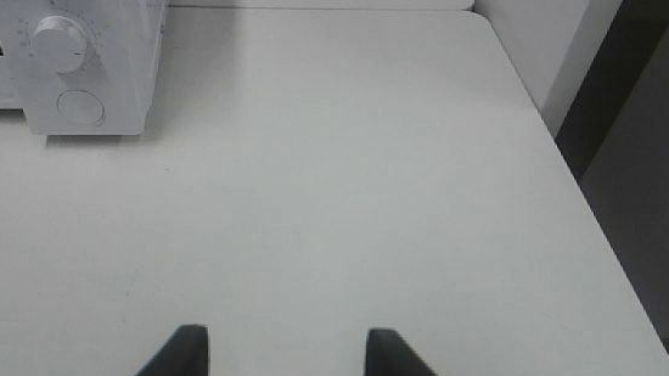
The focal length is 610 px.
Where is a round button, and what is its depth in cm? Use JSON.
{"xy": [80, 106], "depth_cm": 49.0}
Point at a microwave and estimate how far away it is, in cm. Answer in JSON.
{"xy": [45, 29], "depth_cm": 42.5}
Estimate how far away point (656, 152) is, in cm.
112.7
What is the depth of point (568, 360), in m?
0.397
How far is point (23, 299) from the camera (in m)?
0.418
